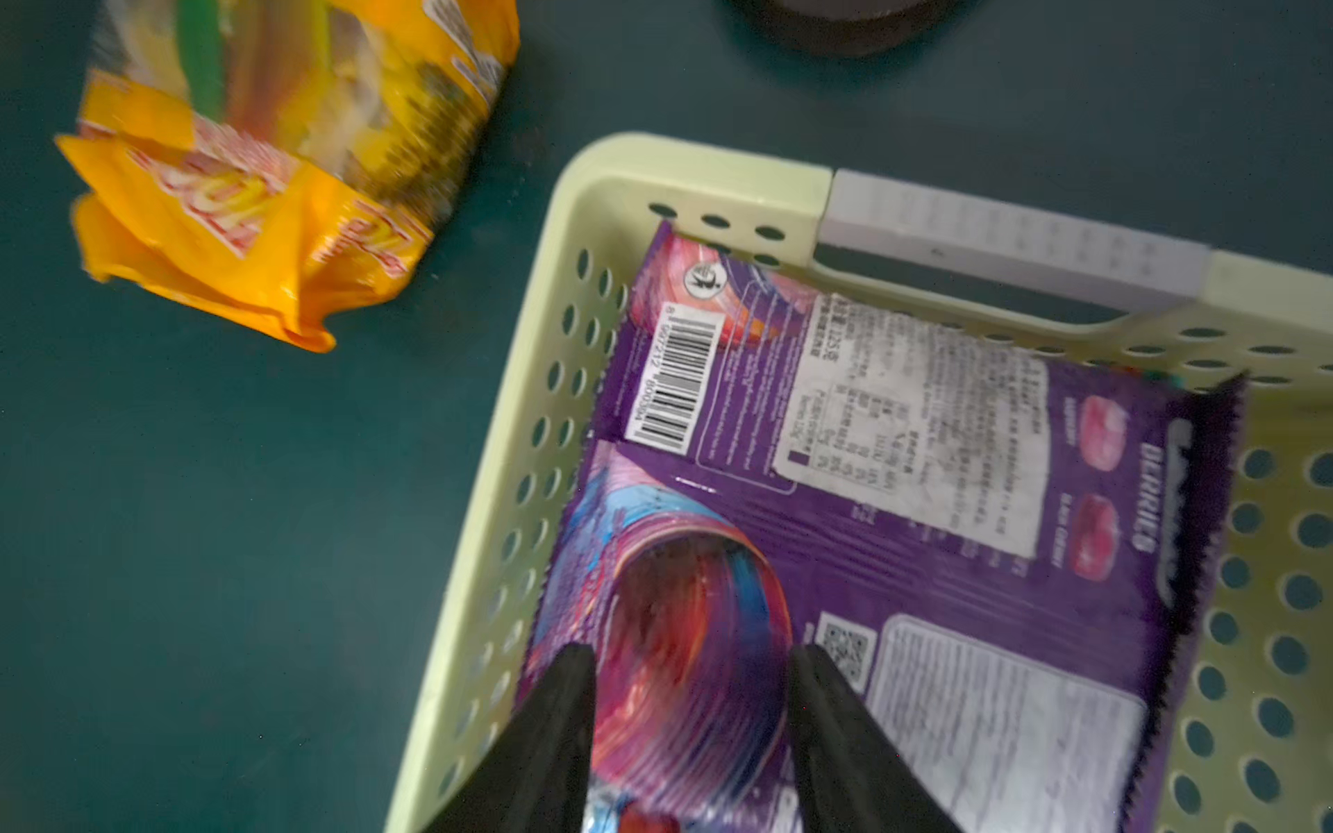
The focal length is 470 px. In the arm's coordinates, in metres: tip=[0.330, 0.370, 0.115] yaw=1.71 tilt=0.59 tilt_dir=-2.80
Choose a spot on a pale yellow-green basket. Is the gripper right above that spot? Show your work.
Pale yellow-green basket: pixel (505, 463)
Going straight down, the gripper lands at: (694, 638)
Offset right in the image ≈ -0.048 m
Offset up in the image ≈ 0.039 m
Image right, in the arm's axes = (cos(yaw), sin(yaw)) = (cos(1.71), sin(1.71)) = (-0.139, 0.990)
Image up, in the arm's axes = (-sin(yaw), cos(yaw)) = (-0.990, -0.139)
Move = offset right × image right + offset up × image up = -0.048 × (-0.139, 0.990) + 0.039 × (-0.990, -0.139) = (-0.032, -0.053) m
New position = tip + move = (0.330, 0.370) + (-0.032, -0.053) = (0.298, 0.317) m
Distance to move = √((-0.032)² + (-0.053)²) = 0.062 m
Lined up (within 0.02 m)? 0.062 ≥ 0.02, so no
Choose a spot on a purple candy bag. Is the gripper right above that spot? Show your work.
Purple candy bag: pixel (939, 505)
Going straight down, the gripper lands at: (694, 638)
Offset right in the image ≈ 0.058 m
Offset up in the image ≈ 0.031 m
Image right, in the arm's axes = (cos(yaw), sin(yaw)) = (cos(1.71), sin(1.71)) = (-0.139, 0.990)
Image up, in the arm's axes = (-sin(yaw), cos(yaw)) = (-0.990, -0.139)
Move = offset right × image right + offset up × image up = 0.058 × (-0.139, 0.990) + 0.031 × (-0.990, -0.139) = (-0.039, 0.053) m
New position = tip + move = (0.330, 0.370) + (-0.039, 0.053) = (0.291, 0.423) m
Distance to move = √((-0.039)² + 0.053²) = 0.066 m
Lined up (within 0.02 m)? 0.066 ≥ 0.02, so no
